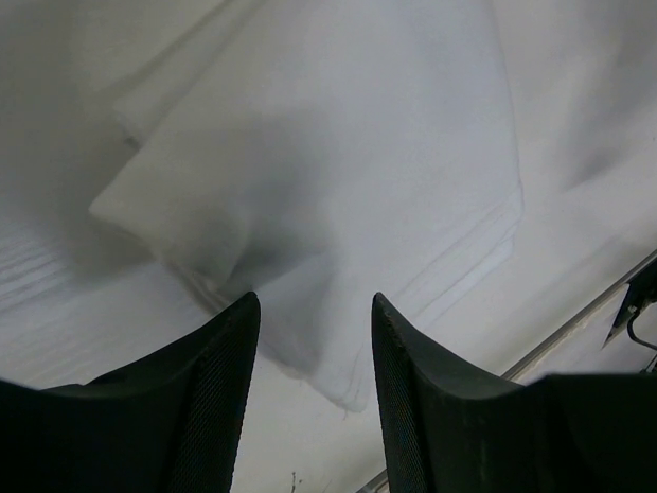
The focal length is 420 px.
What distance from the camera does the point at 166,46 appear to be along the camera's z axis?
0.420 feet

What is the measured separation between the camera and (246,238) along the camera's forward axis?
169mm

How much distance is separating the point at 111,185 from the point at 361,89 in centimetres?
10.2

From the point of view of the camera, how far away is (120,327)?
6.26 inches

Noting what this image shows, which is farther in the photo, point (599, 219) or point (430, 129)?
point (599, 219)

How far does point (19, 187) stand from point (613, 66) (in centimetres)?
34.0

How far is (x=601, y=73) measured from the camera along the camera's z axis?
0.899 ft

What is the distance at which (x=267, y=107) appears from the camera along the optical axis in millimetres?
151

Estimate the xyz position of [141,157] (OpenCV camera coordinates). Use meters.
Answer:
(-0.061, -0.029, 0.136)

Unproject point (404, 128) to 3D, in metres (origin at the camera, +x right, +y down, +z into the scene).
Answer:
(0.035, -0.055, 0.194)

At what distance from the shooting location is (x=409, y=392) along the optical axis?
76 mm

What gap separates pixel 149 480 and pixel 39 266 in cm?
10.0

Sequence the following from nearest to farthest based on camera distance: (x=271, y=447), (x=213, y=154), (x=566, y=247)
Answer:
(x=213, y=154), (x=271, y=447), (x=566, y=247)

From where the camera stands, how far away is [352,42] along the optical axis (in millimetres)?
160

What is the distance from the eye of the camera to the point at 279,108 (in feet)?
0.505

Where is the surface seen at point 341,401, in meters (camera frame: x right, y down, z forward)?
(0.009, 0.099, 0.265)

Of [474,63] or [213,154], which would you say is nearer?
[213,154]

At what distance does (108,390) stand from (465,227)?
225 millimetres

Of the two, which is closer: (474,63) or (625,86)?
(474,63)

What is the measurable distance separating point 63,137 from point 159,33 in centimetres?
4.2

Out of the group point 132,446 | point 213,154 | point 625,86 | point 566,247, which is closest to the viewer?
point 132,446

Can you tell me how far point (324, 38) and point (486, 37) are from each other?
94mm

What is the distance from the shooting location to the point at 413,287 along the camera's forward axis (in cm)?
25.0
